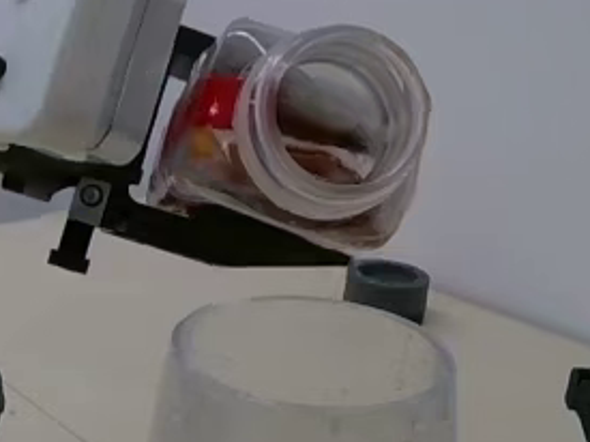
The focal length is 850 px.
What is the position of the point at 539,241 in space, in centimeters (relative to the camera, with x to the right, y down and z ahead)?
(18.6, 1.7, 66.7)

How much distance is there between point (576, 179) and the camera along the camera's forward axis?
0.648 m

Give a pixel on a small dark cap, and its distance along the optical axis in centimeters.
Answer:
(395,286), 65.3 centimeters

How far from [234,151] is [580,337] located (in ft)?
1.763

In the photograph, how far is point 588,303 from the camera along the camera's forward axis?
25.55 inches

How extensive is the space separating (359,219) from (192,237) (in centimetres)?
5.6

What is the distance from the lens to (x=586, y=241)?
64.7 cm

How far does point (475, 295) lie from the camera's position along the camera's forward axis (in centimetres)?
70.1

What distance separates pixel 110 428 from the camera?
1.492ft

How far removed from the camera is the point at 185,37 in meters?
0.209

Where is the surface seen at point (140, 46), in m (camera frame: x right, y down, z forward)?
(-0.031, -0.035, 0.172)

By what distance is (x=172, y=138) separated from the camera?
0.193 metres

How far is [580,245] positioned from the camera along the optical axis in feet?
2.129

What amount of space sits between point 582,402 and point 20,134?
0.364ft

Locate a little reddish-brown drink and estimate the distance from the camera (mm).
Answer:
(217, 125), 183 mm
